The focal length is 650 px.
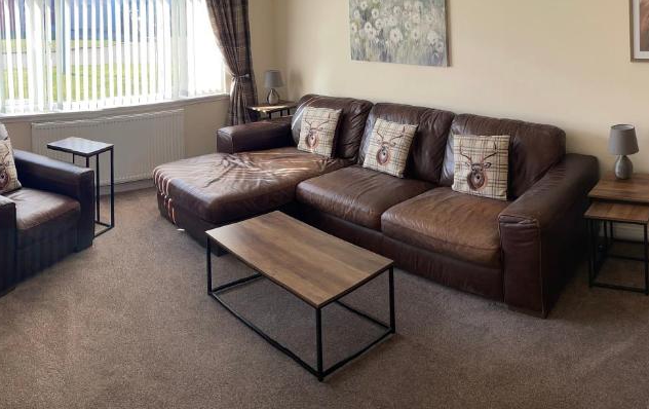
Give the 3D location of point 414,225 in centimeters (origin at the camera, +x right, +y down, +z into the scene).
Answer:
(51, 12, 368)

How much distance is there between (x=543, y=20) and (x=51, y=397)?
3.49 meters

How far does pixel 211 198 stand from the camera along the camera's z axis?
4140mm

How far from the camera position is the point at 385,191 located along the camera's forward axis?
4.16m

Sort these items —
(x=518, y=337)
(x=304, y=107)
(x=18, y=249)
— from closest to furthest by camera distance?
(x=518, y=337) → (x=18, y=249) → (x=304, y=107)

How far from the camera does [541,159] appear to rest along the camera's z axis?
3929mm

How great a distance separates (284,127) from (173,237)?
1.45m

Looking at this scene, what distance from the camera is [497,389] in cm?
274

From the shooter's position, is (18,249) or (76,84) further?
(76,84)

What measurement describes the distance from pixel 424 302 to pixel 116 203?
9.72 feet

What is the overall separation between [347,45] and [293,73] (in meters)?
0.89

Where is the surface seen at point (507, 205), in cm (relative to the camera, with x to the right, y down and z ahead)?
(109, 0, 384)

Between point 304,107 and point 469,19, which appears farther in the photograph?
point 304,107

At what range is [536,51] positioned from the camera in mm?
4176

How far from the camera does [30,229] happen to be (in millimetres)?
3838

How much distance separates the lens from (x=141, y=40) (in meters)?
5.54

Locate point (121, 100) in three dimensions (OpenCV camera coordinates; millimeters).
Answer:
(-1748, -903, 5584)

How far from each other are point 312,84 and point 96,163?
2.02m

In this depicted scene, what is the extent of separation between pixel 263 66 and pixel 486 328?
3.85m

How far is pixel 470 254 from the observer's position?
3402mm

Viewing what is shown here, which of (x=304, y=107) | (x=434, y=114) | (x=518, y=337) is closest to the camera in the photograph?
(x=518, y=337)

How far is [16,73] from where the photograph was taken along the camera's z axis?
5.08 meters

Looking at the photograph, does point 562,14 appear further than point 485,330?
Yes
